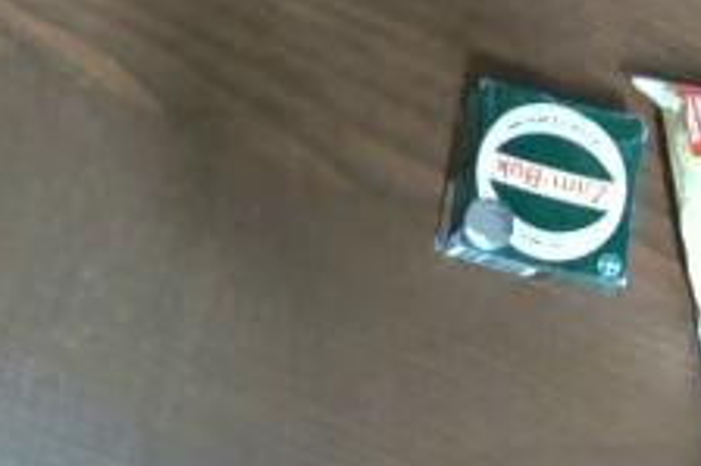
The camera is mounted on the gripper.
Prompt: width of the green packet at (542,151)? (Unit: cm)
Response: 6.5 cm

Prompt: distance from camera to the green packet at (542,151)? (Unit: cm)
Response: 35.9 cm

